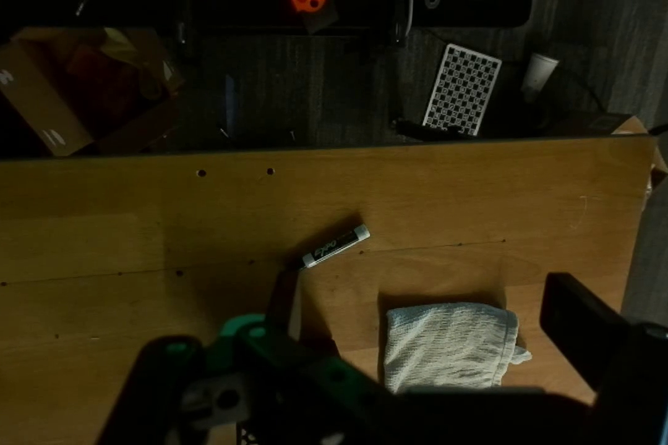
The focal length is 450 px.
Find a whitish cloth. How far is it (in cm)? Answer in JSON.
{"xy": [451, 348], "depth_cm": 67.7}
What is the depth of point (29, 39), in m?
1.101
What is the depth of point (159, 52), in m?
1.112
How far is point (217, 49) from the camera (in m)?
1.303
